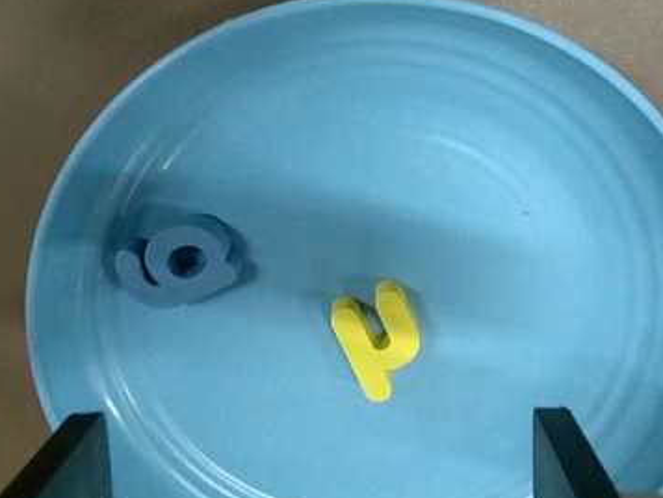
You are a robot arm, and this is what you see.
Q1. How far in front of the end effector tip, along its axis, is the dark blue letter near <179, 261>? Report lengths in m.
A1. ~0.051 meters

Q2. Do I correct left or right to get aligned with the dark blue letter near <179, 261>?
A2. Left

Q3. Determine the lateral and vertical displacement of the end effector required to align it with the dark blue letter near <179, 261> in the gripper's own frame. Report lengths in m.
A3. Left: 0.045 meters, then up: 0.023 meters

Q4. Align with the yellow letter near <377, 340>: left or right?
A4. Right

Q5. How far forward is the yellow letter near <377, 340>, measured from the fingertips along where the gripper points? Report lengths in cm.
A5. ~5.4 centimeters

